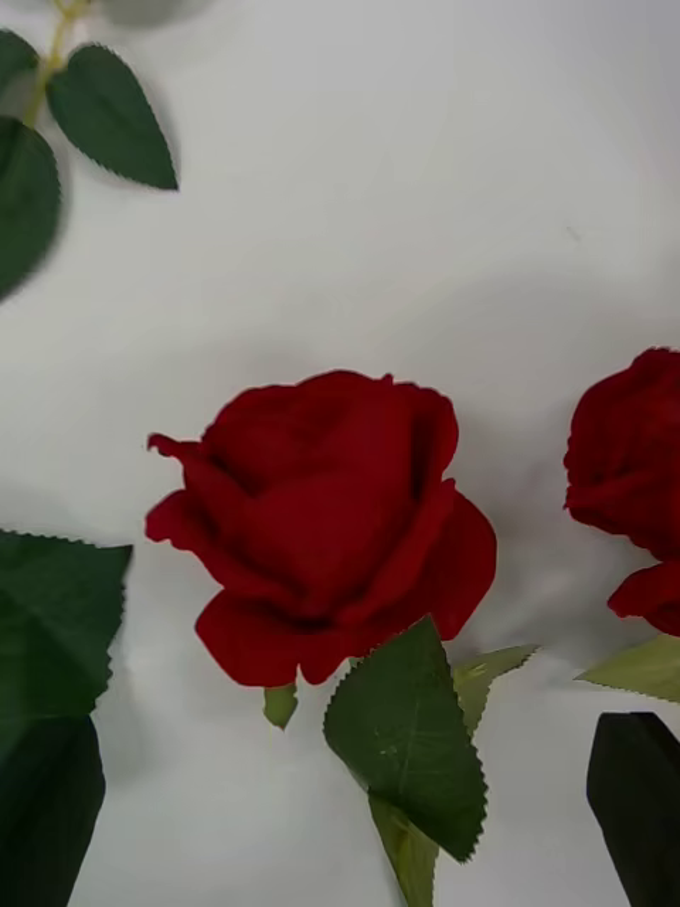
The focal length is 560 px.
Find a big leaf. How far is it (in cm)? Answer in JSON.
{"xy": [99, 105], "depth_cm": 19.4}
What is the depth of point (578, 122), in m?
0.19
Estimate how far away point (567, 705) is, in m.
0.18
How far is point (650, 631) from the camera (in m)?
0.18
